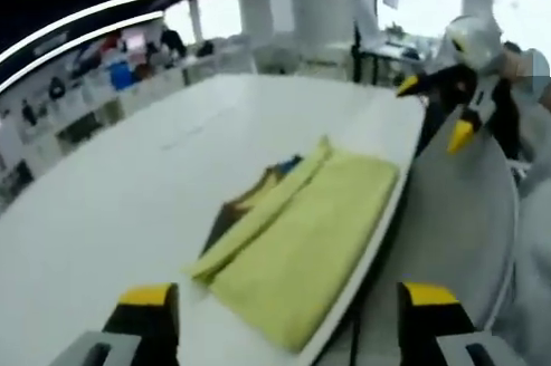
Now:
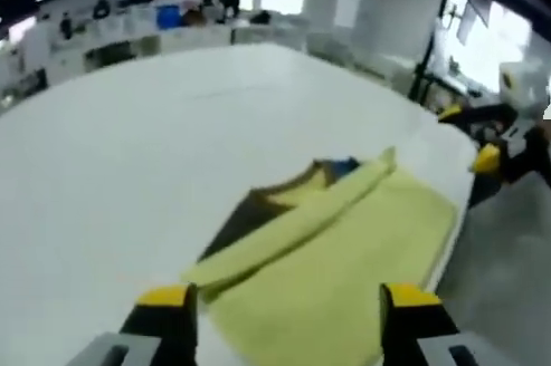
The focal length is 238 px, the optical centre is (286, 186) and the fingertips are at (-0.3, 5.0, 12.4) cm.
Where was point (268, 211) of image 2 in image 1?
[237, 215]
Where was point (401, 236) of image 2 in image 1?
[345, 202]
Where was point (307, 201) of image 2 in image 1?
[263, 200]
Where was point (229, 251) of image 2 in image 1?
[212, 250]
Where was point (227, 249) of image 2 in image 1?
[212, 248]
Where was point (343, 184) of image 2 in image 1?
[289, 179]
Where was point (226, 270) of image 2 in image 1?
[212, 261]
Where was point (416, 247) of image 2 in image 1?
[359, 207]
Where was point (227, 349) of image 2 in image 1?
[227, 311]
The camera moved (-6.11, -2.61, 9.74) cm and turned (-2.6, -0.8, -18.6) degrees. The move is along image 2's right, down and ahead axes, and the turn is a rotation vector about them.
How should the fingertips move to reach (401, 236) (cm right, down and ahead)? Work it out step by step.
In image 1: (345, 202)
Lens distortion: too large to triangulate
Depth by eye ≈ 28.1 cm
Right of the camera ≈ 15.1 cm
Down from the camera ≈ 6.5 cm
Offset = (right, down, depth) − fingertips = (15.1, 6.5, 28.1) − (-0.3, 5.0, 12.4) = (15.4, 1.5, 15.7) cm
If I closed now, would that point be between the fingertips? no
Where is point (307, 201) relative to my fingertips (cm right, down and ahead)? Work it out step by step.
In image 1: (263, 200)
Lens distortion: small
Without the rotation = (263, 200) rotated by (2.6, 0.8, 18.6) degrees = (265, 182)
Parallax in x = 265 − 307 = -42 px
Pixels from centre = 265 − 286 = -21 px
Depth = (focal length × move right − pixels from centre × move ahead) / parallax = (238 × (-6.11) − (-21) × 9.74) / (-42) = (-1454.18 − (-204.54)) / (-42) = -1249.64 / (-42) = 29.8 cm
Right of the camera = (x − centre x) × depth / focal length = (307 − 286) × 29.8 / 238 = 2.6 cm
Down from the camera = (y − centre y) × depth / focal length = (201 − 186) × 29.8 / 238 = 1.9 cm
Offset = (right, down, depth) − fingertips = (2.6, 1.9, 29.8) − (-0.3, 5.0, 12.4) = (2.9, -3.1, 17.4) cm
If I closed now, would that point be between the fingertips? no
